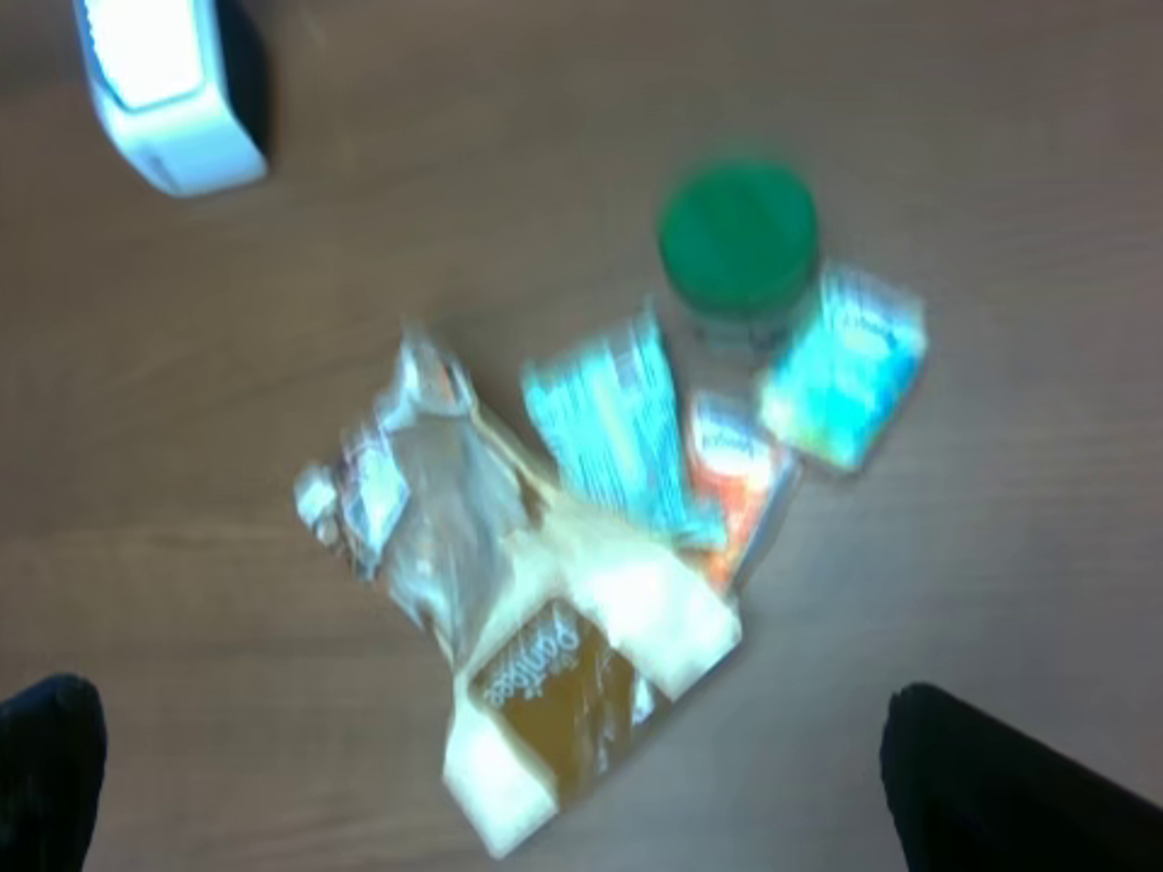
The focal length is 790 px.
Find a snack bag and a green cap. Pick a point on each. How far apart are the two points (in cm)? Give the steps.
Snack bag: at (582, 626), depth ≈ 32.8 cm
Green cap: at (740, 216), depth ≈ 33.2 cm
Gap in the image plane ≈ 18.5 cm
Depth gap = 33.2 - 32.8 = 0.4 cm
Straight-line distance = √(gap in the image plane² + depth gap²) = √(18.5² + 0.4²) = 18.5 cm
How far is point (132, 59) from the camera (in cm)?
49.8
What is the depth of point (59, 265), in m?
0.584
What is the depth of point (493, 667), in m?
0.344
